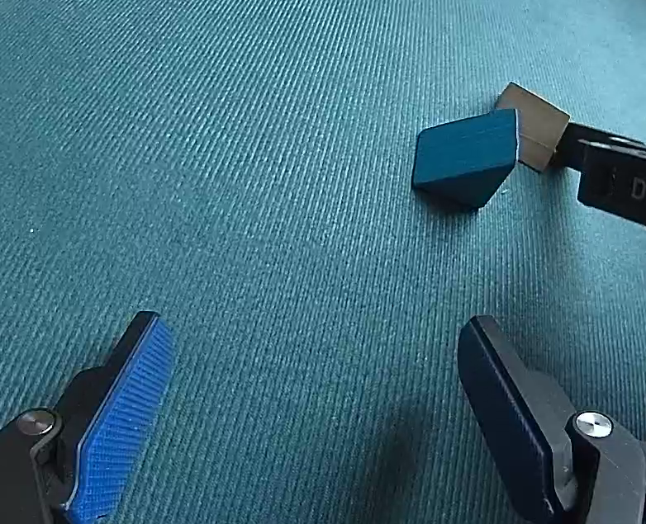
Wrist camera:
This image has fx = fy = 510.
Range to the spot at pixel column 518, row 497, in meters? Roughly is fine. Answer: 0.08 m
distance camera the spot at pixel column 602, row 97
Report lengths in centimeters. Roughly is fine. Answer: 24 cm
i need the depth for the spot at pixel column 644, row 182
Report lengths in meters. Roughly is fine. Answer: 0.12 m
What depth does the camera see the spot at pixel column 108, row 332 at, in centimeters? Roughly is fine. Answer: 12 cm
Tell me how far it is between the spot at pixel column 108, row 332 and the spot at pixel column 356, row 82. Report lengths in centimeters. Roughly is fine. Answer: 14 cm
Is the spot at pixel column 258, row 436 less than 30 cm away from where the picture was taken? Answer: yes
